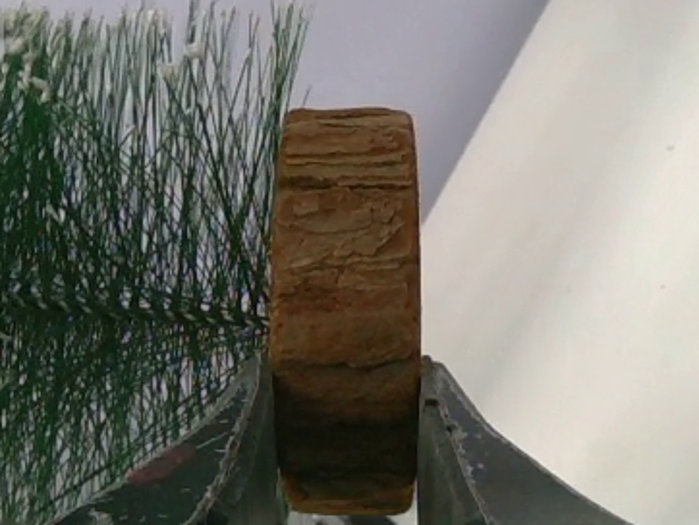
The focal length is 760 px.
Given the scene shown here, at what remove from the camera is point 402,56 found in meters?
0.91

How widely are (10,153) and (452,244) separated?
0.63m

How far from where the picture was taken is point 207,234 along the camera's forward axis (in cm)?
16.2

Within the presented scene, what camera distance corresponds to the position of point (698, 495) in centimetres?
38.9

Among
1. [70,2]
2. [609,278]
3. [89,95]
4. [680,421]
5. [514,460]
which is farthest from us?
[70,2]

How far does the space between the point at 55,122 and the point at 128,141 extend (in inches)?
0.62

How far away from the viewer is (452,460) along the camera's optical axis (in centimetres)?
9.4

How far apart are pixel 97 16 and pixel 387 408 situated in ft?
2.48

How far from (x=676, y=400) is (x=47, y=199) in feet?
1.26

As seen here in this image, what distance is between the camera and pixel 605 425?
0.47m

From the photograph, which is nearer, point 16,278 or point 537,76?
point 16,278

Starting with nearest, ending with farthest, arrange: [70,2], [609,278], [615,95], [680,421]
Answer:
[680,421]
[609,278]
[615,95]
[70,2]

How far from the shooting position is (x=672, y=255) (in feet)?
1.63

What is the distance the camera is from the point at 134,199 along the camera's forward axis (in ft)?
0.53

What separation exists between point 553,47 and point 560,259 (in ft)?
1.06

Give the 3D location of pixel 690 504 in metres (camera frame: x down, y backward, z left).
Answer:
(0.128, -0.389, -0.180)

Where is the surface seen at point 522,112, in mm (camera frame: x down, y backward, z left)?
(-157, -794, -182)

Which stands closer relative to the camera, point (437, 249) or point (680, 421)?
point (680, 421)

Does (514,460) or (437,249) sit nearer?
(514,460)

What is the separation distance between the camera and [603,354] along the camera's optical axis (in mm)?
504

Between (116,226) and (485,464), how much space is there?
0.10 metres

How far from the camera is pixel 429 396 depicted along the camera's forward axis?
0.395ft

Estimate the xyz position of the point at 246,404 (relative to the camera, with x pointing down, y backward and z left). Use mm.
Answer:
(22, -116, 16)
